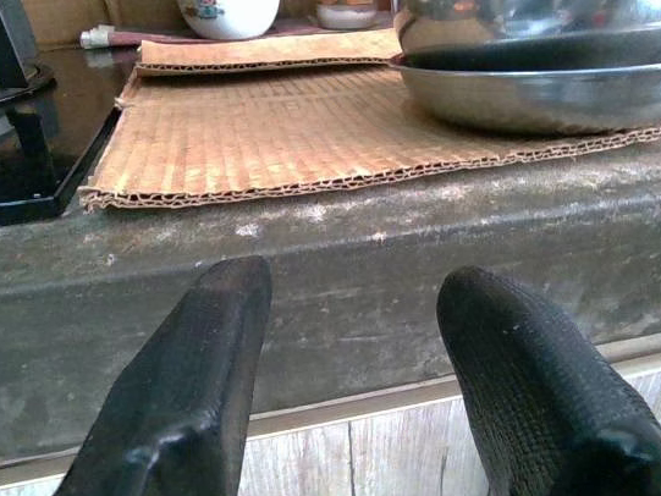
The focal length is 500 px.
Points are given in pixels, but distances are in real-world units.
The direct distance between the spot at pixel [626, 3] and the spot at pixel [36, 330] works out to 9 in.
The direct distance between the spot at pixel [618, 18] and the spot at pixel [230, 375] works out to 8 in.
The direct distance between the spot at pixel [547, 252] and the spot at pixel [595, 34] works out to 3 in.
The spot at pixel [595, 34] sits 7 in from the camera.
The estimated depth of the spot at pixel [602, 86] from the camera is 7 in.
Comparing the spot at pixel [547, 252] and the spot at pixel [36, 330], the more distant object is the spot at pixel [547, 252].
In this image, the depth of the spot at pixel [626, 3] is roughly 7 in.
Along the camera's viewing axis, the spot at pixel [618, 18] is 7 in out.
